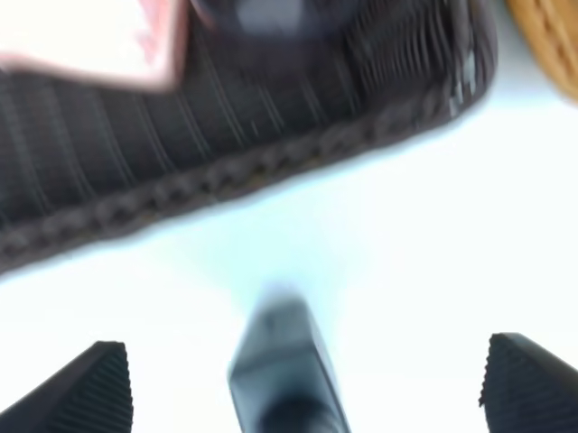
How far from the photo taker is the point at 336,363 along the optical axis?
0.896 ft

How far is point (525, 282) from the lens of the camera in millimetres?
278

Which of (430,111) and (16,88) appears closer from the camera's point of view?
(430,111)

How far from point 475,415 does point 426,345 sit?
0.041m

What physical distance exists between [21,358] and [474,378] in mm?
223

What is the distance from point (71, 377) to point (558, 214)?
0.253 meters

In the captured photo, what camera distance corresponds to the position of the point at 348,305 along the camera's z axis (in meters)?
0.275

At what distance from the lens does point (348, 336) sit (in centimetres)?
27.4

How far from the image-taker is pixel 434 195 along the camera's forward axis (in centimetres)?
28.0

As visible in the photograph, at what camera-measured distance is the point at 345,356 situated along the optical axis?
0.897 ft

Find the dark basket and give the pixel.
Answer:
(245,163)

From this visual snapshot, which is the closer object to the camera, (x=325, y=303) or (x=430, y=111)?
(x=430, y=111)

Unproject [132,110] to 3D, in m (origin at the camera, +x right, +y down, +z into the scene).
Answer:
(-0.079, -0.053, 0.270)

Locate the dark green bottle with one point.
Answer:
(284,370)

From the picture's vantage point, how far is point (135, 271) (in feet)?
0.897

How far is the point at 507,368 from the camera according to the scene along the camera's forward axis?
11.1 centimetres

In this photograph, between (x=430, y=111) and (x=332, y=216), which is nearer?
(x=430, y=111)

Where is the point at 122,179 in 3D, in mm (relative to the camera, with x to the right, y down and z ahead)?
(-83, -19, 266)

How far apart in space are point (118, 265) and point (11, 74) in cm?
10.8
